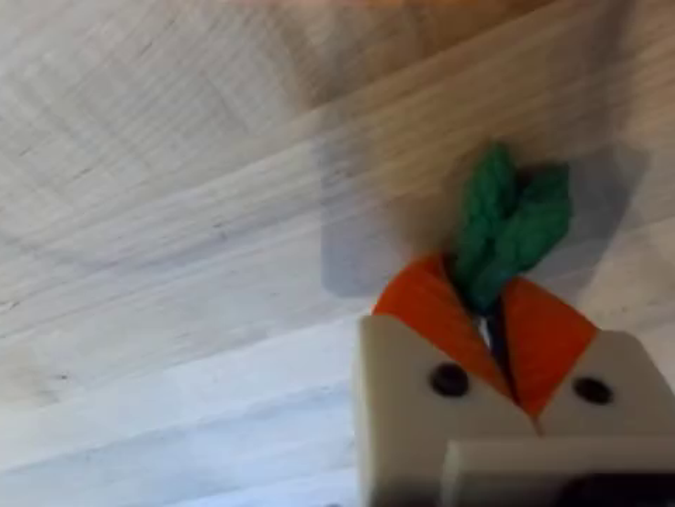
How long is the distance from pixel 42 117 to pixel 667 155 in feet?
0.637

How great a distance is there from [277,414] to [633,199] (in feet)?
0.649

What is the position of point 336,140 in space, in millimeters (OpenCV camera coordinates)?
(0, -35, 160)

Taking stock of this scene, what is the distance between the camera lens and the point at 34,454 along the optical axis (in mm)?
309

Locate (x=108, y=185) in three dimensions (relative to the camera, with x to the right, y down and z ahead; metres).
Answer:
(-0.076, -0.023, 0.171)

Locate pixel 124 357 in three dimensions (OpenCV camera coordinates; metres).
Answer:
(-0.099, 0.048, 0.239)

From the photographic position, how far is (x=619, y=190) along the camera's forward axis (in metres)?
0.173

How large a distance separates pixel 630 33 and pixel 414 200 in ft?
0.251

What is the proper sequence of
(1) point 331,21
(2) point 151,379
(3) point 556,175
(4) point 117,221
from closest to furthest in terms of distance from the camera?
(1) point 331,21, (3) point 556,175, (4) point 117,221, (2) point 151,379

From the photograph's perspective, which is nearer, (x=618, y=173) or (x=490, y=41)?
(x=490, y=41)

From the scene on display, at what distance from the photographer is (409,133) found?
0.157 m

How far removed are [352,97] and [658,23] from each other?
8.3 centimetres

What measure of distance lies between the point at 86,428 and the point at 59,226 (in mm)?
156

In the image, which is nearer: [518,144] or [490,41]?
[490,41]

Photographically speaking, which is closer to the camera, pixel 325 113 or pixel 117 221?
pixel 325 113

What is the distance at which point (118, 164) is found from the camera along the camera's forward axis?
166 mm

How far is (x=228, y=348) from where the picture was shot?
23.4 cm

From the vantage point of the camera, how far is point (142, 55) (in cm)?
14.1

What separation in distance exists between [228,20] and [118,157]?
0.059 meters

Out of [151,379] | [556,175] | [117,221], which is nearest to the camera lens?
[556,175]

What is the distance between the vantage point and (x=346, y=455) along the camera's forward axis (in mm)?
309

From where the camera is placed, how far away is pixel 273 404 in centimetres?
26.9

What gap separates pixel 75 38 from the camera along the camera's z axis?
0.138 meters
